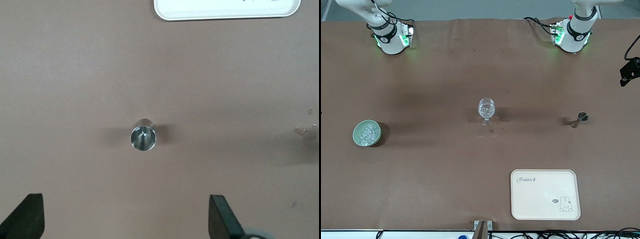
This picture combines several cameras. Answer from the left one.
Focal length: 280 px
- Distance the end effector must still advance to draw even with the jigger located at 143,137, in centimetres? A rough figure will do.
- 35 cm
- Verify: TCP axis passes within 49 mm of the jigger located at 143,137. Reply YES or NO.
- YES
